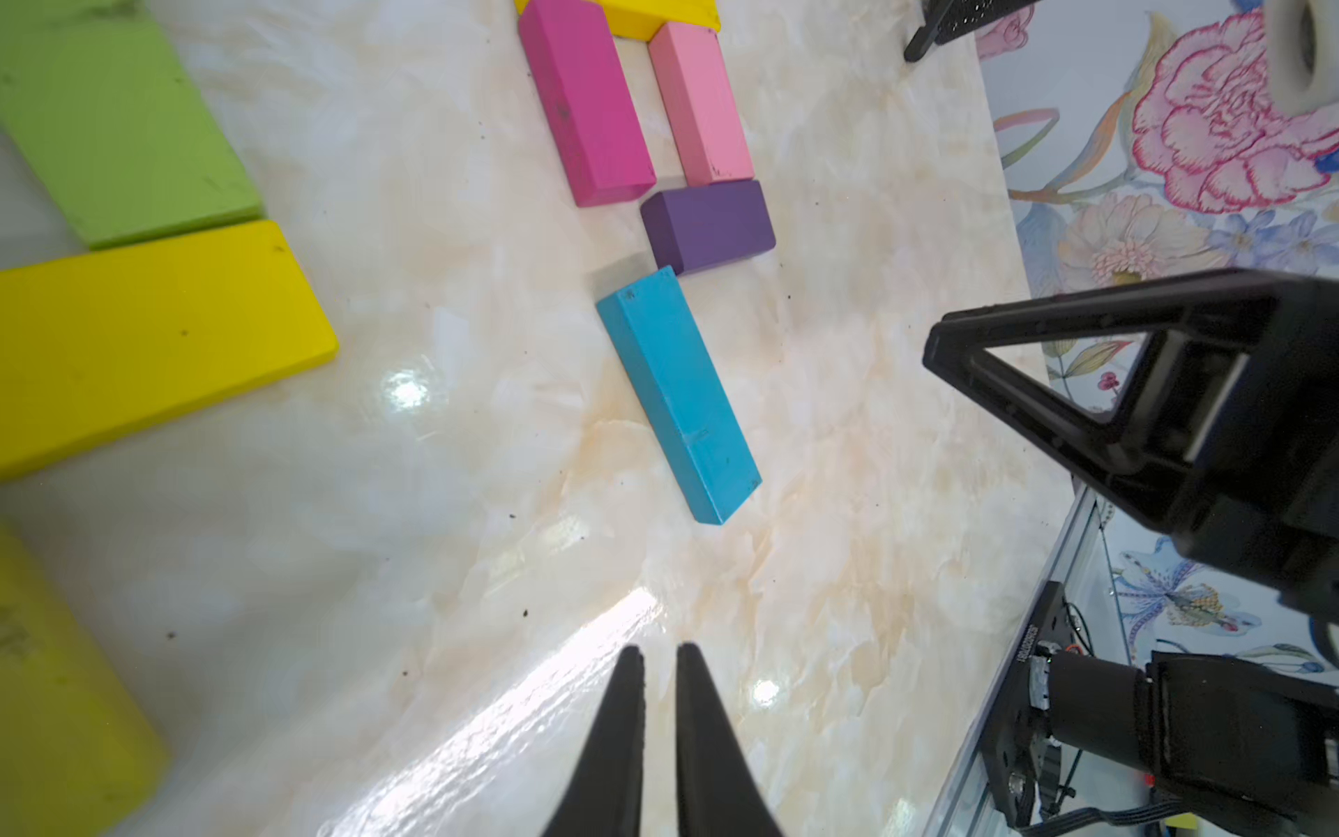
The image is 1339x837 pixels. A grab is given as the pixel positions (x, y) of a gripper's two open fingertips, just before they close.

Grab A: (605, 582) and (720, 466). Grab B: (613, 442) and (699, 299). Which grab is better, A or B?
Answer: B

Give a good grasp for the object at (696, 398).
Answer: [[617, 436], [716, 346]]

